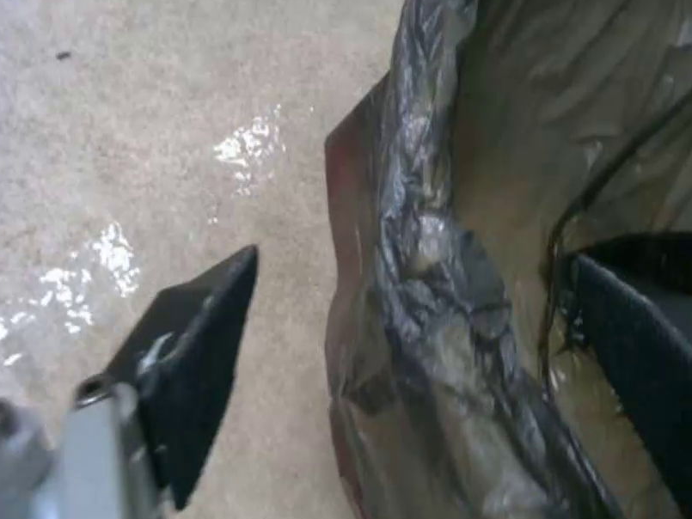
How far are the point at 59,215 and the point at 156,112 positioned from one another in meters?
0.09

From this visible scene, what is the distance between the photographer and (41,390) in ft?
0.86

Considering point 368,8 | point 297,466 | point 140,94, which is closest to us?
point 297,466

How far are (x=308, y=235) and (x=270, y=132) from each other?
7.8 centimetres

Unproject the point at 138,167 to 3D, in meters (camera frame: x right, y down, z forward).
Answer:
(-0.156, -0.052, 0.325)

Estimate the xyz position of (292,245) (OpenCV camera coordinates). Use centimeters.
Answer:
(-4.1, -0.8, 33.3)

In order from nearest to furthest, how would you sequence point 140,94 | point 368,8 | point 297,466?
point 297,466 < point 140,94 < point 368,8

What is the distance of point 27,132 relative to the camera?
31.5 centimetres

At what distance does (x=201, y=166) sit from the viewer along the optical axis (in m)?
0.34

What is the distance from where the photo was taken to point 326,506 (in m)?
0.27

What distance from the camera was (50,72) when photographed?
0.34m

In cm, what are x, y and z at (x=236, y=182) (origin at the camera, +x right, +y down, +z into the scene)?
(-8.6, -4.5, 33.9)

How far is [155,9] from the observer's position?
378 mm

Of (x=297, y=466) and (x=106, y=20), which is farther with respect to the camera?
(x=106, y=20)

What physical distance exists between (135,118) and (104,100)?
26mm

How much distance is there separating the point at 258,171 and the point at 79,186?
127mm

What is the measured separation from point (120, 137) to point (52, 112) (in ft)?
0.16

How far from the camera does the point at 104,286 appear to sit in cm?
29.1

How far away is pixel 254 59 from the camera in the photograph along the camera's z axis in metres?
0.38

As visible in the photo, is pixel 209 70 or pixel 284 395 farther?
pixel 209 70

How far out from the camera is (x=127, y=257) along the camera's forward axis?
0.30 metres

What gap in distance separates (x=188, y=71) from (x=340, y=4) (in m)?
0.17

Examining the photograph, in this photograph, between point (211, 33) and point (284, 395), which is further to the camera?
point (211, 33)
